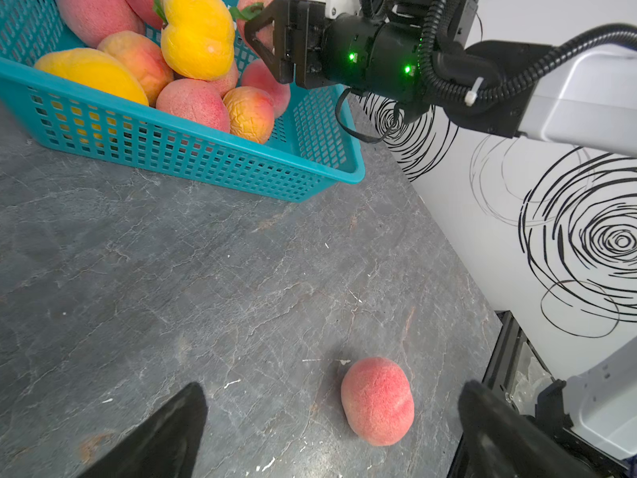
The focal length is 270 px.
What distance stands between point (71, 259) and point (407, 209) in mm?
525

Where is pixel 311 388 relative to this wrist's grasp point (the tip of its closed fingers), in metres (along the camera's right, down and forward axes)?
(-0.012, 0.103, 0.198)

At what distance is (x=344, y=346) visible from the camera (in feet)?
1.112

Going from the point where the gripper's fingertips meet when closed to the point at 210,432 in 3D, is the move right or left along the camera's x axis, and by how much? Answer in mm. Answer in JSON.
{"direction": "left", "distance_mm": 97}

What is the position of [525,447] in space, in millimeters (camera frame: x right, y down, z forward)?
(50, 47, 62)

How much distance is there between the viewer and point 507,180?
54.6 cm

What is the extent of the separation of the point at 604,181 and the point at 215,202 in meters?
0.644

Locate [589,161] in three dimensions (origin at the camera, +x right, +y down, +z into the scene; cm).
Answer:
(48.5, -13.1, 45.5)

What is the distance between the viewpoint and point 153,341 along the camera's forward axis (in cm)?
24.0

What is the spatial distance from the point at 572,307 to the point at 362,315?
490mm

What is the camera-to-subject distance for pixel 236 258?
0.315 metres

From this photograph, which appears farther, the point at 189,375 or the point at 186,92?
the point at 186,92

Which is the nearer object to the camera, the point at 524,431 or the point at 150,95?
the point at 524,431

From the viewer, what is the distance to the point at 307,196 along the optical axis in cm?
37.7

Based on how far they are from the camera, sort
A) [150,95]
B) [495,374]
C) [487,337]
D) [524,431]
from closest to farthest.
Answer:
[524,431], [150,95], [495,374], [487,337]

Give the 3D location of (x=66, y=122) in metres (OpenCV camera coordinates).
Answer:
(-0.204, -0.089, 0.229)

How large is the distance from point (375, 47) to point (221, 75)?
0.545 feet

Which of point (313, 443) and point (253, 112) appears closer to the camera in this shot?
point (313, 443)

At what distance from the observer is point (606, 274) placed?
1.565 ft

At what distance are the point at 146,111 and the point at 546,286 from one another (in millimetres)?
731

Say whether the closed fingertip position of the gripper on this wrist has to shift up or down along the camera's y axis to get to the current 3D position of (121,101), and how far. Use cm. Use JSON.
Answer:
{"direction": "up", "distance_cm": 14.6}

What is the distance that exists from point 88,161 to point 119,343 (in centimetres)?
17.3

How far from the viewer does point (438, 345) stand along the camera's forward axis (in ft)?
1.416

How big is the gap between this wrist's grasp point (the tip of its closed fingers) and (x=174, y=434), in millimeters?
49

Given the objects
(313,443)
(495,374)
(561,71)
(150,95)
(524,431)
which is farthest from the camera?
(495,374)

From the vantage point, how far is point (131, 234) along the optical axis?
269 mm

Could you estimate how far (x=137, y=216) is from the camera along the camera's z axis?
10.98 inches
